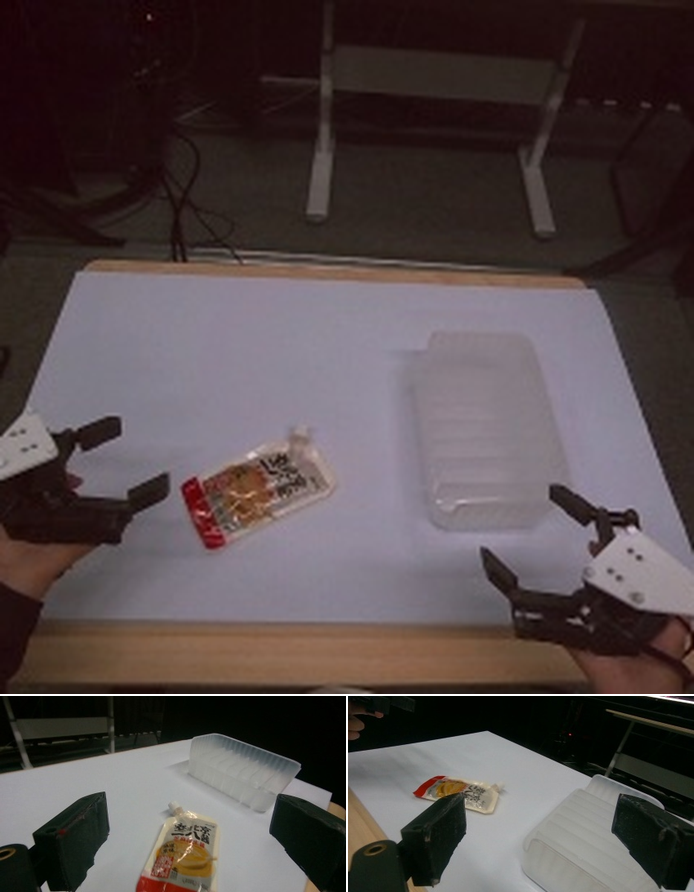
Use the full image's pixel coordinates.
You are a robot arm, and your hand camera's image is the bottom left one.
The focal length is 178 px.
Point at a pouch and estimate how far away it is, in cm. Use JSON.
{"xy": [185, 855], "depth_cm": 23.6}
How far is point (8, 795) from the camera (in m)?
0.297
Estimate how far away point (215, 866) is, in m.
0.243
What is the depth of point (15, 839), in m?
0.234
